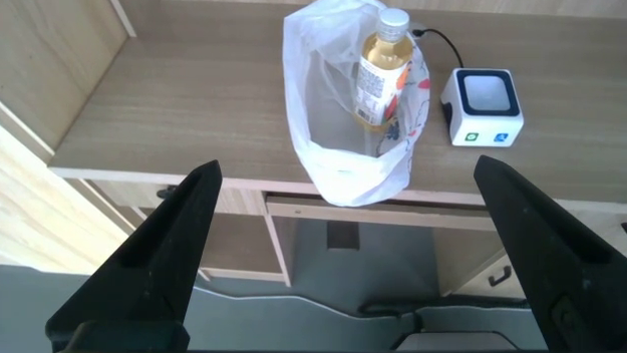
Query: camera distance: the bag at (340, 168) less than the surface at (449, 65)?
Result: Yes.
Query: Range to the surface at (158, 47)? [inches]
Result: Roughly 26.3 in.
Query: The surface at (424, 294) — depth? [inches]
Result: Roughly 43.0 in.
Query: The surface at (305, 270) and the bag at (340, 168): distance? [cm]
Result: Roughly 80.2 cm.
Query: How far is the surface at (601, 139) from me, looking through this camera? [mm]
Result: Roughly 542 mm.
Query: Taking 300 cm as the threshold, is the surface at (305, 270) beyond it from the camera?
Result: No.
